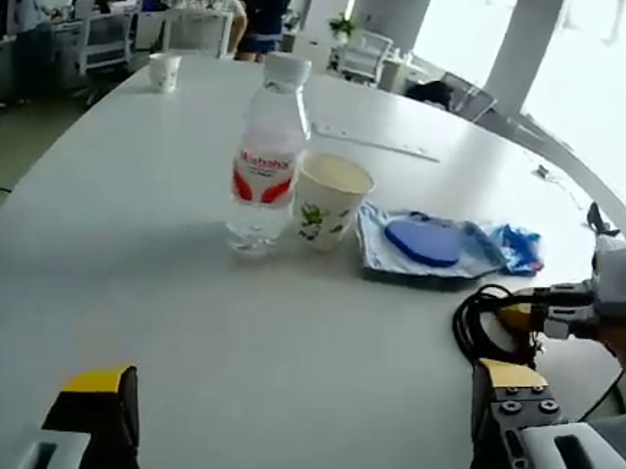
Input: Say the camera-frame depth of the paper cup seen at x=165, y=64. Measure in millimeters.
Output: Looks like 520 millimeters.
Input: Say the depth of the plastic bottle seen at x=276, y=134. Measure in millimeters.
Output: Looks like 206 millimeters.
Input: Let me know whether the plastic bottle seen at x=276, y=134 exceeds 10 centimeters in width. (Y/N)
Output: N
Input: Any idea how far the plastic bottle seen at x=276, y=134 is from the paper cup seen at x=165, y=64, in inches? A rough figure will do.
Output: About 20 inches.
